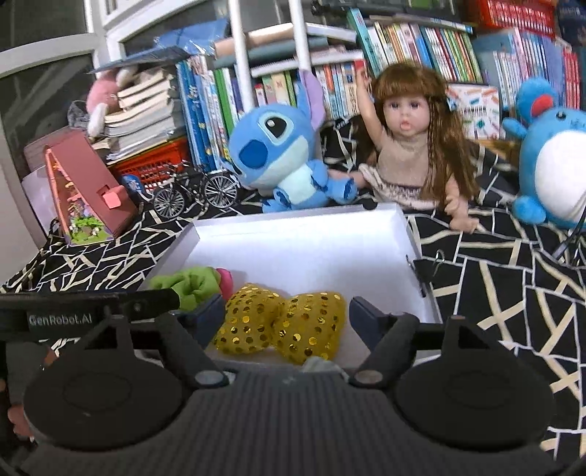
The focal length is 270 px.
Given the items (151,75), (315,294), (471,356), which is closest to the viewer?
(471,356)

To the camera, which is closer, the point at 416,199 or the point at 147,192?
the point at 416,199

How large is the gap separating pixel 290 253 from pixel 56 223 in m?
0.626

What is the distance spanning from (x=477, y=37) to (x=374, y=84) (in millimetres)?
331

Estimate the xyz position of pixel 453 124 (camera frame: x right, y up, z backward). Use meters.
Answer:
(0.221, 0.149, -0.300)

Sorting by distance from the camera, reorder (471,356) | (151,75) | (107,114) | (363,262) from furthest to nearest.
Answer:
(107,114), (151,75), (363,262), (471,356)

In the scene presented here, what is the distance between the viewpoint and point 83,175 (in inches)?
17.25

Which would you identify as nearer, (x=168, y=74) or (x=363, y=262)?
(x=363, y=262)

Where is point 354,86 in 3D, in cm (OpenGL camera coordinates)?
(11.4, 26.4, -42.5)

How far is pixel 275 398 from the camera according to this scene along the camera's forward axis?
0.177 feet

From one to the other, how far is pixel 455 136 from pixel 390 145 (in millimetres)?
99

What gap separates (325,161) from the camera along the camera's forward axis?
48.3 centimetres

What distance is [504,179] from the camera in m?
0.355

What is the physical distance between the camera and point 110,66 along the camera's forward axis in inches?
15.74

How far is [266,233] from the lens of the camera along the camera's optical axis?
384 millimetres

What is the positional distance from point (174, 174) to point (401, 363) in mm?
511

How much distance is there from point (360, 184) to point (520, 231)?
26.8 centimetres

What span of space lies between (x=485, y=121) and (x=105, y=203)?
29.97 inches

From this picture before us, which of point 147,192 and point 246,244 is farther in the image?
point 147,192

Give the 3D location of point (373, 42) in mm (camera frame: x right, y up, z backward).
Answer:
(150, 346, -387)

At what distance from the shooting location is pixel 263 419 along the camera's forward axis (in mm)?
47

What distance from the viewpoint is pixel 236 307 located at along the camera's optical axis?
23.5cm

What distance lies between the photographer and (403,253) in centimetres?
29.1
